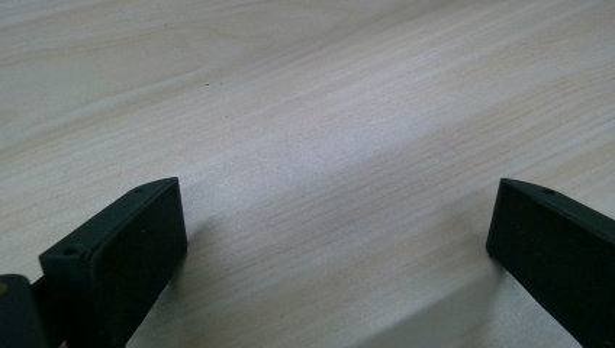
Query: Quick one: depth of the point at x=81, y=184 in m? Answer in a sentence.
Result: Relative to the camera, the point at x=81, y=184 sits at a depth of 0.11 m.
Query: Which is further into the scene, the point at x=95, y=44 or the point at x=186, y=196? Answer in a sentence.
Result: Of the two, the point at x=95, y=44 and the point at x=186, y=196, the farther is the point at x=95, y=44.
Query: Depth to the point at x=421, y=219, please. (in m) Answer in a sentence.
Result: By my estimate, the point at x=421, y=219 is 0.11 m from the camera.
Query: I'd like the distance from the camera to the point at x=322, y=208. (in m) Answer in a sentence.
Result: Relative to the camera, the point at x=322, y=208 sits at a depth of 0.11 m.
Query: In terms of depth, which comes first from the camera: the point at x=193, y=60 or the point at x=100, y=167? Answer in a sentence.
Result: Between the point at x=193, y=60 and the point at x=100, y=167, the one more in the foreground is the point at x=100, y=167.
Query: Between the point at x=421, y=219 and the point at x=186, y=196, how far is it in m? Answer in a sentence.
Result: A string stretched from the point at x=186, y=196 to the point at x=421, y=219 would measure 0.08 m.
